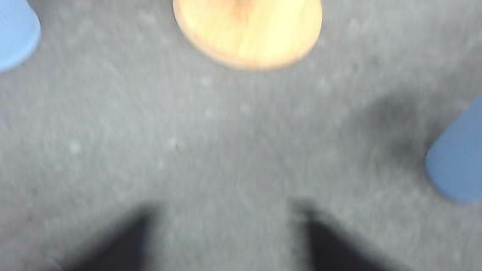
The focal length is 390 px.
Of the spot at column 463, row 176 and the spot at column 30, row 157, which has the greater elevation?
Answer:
The spot at column 463, row 176
